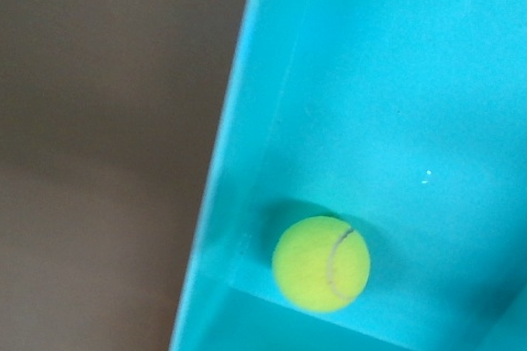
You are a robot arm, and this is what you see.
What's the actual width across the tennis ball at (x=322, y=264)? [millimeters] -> Close to 64 millimeters.
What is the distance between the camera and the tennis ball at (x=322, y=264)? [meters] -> I'd say 0.272 meters.
